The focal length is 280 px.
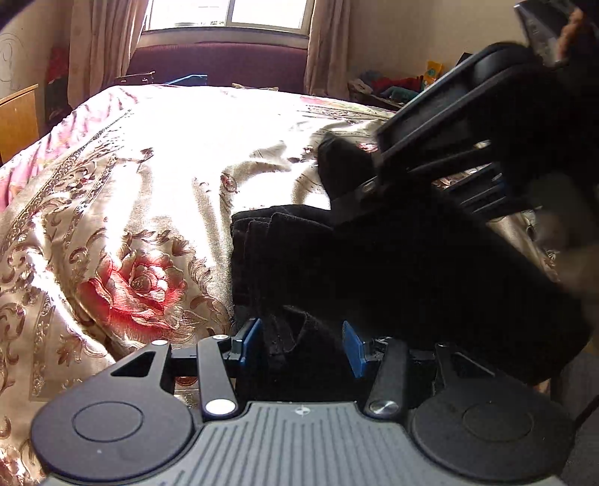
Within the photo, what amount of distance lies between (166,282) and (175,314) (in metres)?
0.032

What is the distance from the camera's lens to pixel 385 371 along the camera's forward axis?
0.076 m

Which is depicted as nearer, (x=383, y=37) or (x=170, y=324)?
(x=170, y=324)

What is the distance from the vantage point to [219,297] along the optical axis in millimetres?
213

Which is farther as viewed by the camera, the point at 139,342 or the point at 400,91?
the point at 400,91

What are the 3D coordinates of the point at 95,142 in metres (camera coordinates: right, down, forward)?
(-0.416, -0.236, 0.415)

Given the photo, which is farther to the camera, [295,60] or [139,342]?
[295,60]

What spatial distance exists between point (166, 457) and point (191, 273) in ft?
0.648

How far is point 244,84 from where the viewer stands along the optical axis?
1.747 m

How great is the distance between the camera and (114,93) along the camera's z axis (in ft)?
2.617

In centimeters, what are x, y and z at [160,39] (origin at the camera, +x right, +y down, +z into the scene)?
(-107.3, -166.8, 141.8)

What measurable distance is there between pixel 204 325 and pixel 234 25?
2.432 m

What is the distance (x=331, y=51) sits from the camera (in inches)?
65.82

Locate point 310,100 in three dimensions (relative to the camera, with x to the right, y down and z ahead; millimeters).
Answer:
(35, -649, 1009)

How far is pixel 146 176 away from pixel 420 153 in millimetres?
343

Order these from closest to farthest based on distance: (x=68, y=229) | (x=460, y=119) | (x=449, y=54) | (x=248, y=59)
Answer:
(x=460, y=119)
(x=68, y=229)
(x=449, y=54)
(x=248, y=59)

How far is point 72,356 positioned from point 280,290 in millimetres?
163

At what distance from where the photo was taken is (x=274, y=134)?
55.1 cm

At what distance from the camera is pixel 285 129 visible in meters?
0.597

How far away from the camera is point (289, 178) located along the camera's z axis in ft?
1.248

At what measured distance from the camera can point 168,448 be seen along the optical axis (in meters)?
0.042

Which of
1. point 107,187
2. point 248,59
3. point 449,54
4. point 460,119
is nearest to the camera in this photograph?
point 460,119

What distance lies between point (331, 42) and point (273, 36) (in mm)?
460
